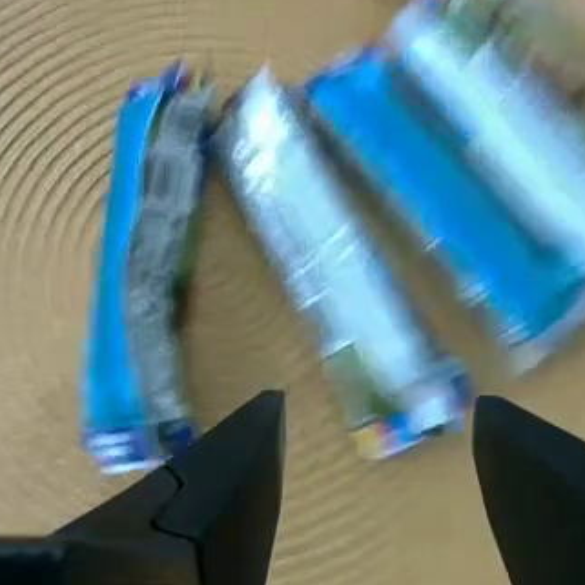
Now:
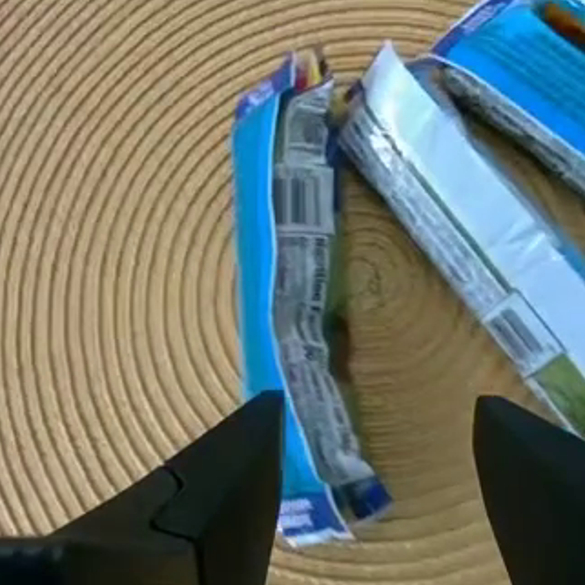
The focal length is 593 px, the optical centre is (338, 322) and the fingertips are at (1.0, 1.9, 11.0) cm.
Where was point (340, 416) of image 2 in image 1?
[168, 366]
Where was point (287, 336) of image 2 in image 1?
[134, 290]
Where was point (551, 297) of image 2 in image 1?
[354, 296]
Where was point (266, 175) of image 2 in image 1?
[139, 154]
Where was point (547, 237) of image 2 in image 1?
[359, 247]
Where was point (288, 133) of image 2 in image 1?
[164, 123]
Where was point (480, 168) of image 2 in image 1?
[319, 185]
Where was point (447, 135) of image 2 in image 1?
[298, 152]
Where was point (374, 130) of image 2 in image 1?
[240, 137]
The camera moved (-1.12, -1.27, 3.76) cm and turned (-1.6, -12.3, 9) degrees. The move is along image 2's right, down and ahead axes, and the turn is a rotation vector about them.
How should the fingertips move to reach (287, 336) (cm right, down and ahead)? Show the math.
In image 1: (134, 290)
Lens distortion: small
Corrected for the turn = (134, 290) rotated by (1.6, 12.3, -9) degrees = (264, 296)
Shift in y = 296 - 336 = -40 px
Pixels from centre = 296 - 322 = -26 px
Depth = (focal length · move down - pixels from centre · move ahead) / shift = (593 · (-1.27) - (-26) · 3.76) / (-40) = (-753.11 - (-97.76)) / (-40) = -655.35 / (-40) = 16.4 cm
Right of the camera = (x - centre x) · depth / focal length = (287 - 338) · 16.4 / 593 = -1.4 cm
Down from the camera = (y - centre y) · depth / focal length = (336 - 322) · 16.4 / 593 = 0.4 cm
From the fingertips = (right, down, depth) - fingertips = (-1.4, 0.4, 16.4) - (1.0, 1.9, 11.0) = (-2.4, -1.5, 5.4) cm
Between the fingers? no
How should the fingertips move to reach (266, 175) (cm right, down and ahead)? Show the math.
In image 1: (139, 154)
Lens distortion: small, but the parallax is too slight for a reliable depth
Estimated depth ≈ 16.5 cm
Right of the camera = (x - centre x) · depth / focal length = (266 - 338) · 16.5 / 593 = -2.0 cm
Down from the camera = (y - centre y) · depth / focal length = (175 - 322) · 16.5 / 593 = -4.1 cm
From the fingertips = (right, down, depth) - fingertips = (-2.0, -4.1, 16.5) - (1.0, 1.9, 11.0) = (-3.0, -6.0, 5.5) cm
Between the fingers? no
